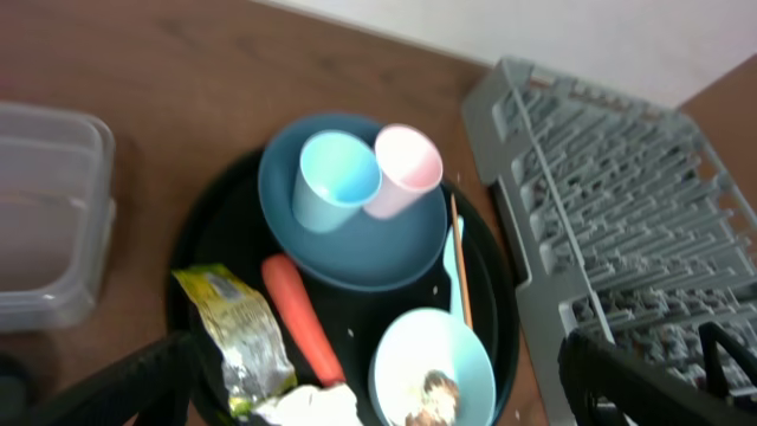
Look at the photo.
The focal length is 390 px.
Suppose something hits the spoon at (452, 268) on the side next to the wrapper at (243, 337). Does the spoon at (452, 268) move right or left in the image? Right.
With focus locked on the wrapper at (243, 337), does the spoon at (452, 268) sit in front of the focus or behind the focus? Behind the focus.
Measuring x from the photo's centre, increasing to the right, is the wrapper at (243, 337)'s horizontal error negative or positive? Negative.
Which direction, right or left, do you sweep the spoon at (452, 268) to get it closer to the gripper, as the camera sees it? Left.
